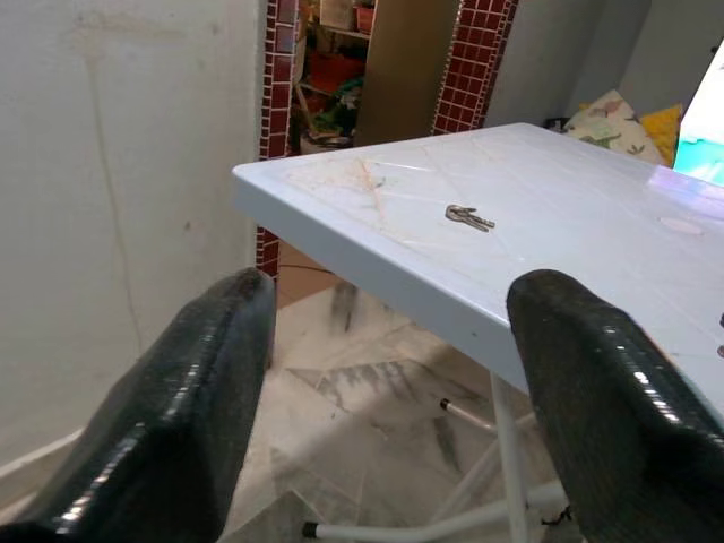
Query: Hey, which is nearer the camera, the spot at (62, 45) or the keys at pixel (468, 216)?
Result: the keys at pixel (468, 216)
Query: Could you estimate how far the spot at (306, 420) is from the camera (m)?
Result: I'd estimate 1.064 m.
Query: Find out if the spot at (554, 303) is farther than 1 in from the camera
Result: Yes.
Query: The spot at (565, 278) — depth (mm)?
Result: Roughly 90 mm from the viewpoint.
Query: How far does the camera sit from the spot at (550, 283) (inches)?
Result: Roughly 3.6 in from the viewpoint.
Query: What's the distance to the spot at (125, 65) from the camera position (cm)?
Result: It's 67.0 cm away.
